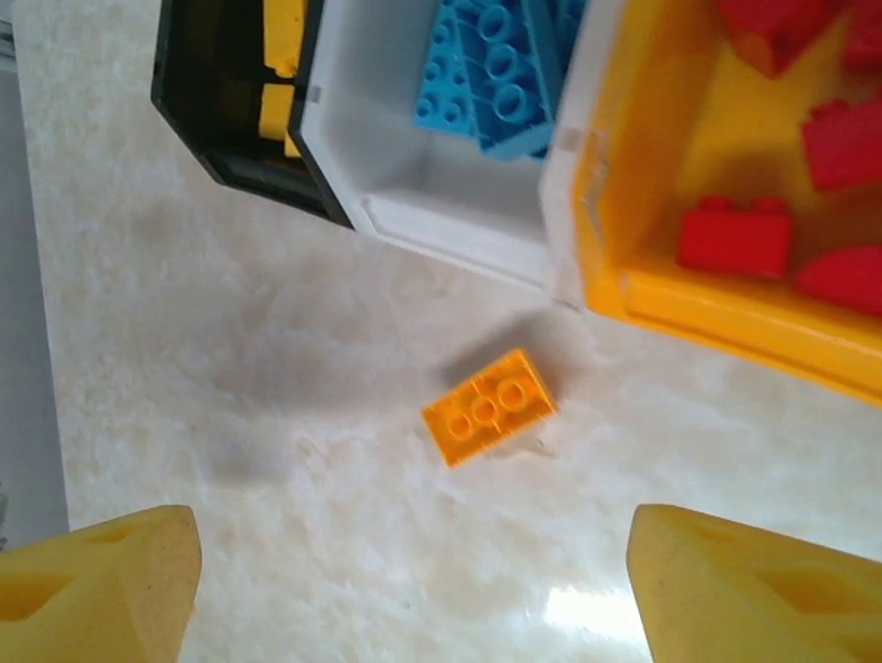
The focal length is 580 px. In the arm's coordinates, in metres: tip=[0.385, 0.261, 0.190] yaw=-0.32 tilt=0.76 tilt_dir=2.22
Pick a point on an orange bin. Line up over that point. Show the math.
Orange bin: at (705, 316)
Going straight down, the gripper lands at: (681, 383)
Error right in the picture ≈ 0.016 m
Error up in the picture ≈ 0.030 m
Picture right, in the arm's axes = (cos(yaw), sin(yaw)) = (cos(-0.32), sin(-0.32)) = (0.949, -0.315)
Picture up, in the arm's axes = (-sin(yaw), cos(yaw)) = (0.315, 0.949)
Move = error right · picture right + error up · picture up = 0.016 · (0.949, -0.315) + 0.030 · (0.315, 0.949) = (0.025, 0.023) m
Target = tip + move = (0.385, 0.261) + (0.025, 0.023) = (0.410, 0.284) m
Distance to move = √(0.025² + 0.023²) = 0.034 m
Lined up already (within 0.02 m)? 0.034 ≥ 0.02, so no
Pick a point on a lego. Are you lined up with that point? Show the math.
Lego: at (488, 405)
Going straight down, the gripper lands at: (681, 383)
Error right in the picture ≈ -0.078 m
Error up in the picture ≈ -0.014 m
Picture right, in the arm's axes = (cos(yaw), sin(yaw)) = (cos(-0.32), sin(-0.32)) = (0.949, -0.315)
Picture up, in the arm's axes = (-sin(yaw), cos(yaw)) = (0.315, 0.949)
Move = error right · picture right + error up · picture up = -0.078 · (0.949, -0.315) + (-0.014) · (0.315, 0.949) = (-0.078, 0.011) m
Target = tip + move = (0.385, 0.261) + (-0.078, 0.011) = (0.307, 0.272) m
Distance to move = √((-0.078)² + 0.011²) = 0.079 m
Lined up (within 0.02 m)? 0.079 ≥ 0.02, so no
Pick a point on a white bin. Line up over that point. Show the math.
White bin: at (440, 228)
Going straight down, the gripper lands at: (681, 383)
Error right in the picture ≈ -0.087 m
Error up in the picture ≈ 0.065 m
Picture right, in the arm's axes = (cos(yaw), sin(yaw)) = (cos(-0.32), sin(-0.32)) = (0.949, -0.315)
Picture up, in the arm's axes = (-sin(yaw), cos(yaw)) = (0.315, 0.949)
Move = error right · picture right + error up · picture up = -0.087 · (0.949, -0.315) + 0.065 · (0.315, 0.949) = (-0.062, 0.089) m
Target = tip + move = (0.385, 0.261) + (-0.062, 0.089) = (0.323, 0.350) m
Distance to move = √((-0.062)² + 0.089²) = 0.108 m
Lined up already (within 0.02 m)? 0.108 ≥ 0.02, so no
